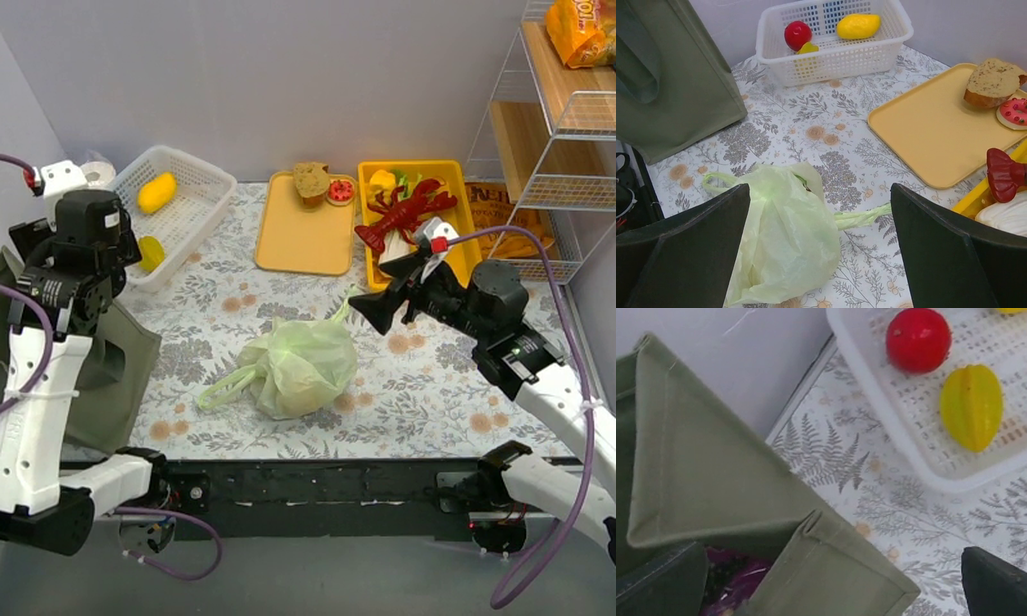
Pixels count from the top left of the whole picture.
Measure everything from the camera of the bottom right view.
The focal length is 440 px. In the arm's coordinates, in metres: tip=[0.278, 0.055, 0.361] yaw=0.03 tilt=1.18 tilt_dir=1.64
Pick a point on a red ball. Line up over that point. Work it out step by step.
Red ball: pixel (918, 339)
Spot straight below the gripper: (864, 611)
Error right in the image ≈ 0.064 m
Error up in the image ≈ 0.282 m
Image right, in the arm's axes = (cos(yaw), sin(yaw)) = (cos(0.03), sin(0.03)) = (1.000, 0.030)
Image up, in the arm's axes = (-sin(yaw), cos(yaw)) = (-0.030, 1.000)
Move = error right × image right + error up × image up = 0.064 × (1.000, 0.030) + 0.282 × (-0.030, 1.000) = (0.056, 0.284) m
New position = tip + move = (0.278, 0.055) + (0.056, 0.284) = (0.334, 0.339) m
Distance to move = √(0.056² + 0.284²) = 0.289 m
Lined up to begin with (within 0.02 m)? 0.289 ≥ 0.02, so no
